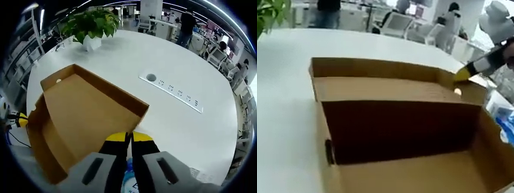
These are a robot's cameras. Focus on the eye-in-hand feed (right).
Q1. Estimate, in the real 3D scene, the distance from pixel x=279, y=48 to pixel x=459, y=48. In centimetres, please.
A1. 436.2

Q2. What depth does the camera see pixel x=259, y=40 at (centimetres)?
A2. 64.5

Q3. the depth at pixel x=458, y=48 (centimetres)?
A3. 418.0

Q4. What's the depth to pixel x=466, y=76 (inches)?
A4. 13.6

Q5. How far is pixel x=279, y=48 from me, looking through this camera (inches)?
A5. 23.1

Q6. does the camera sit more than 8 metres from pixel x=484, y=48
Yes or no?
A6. no

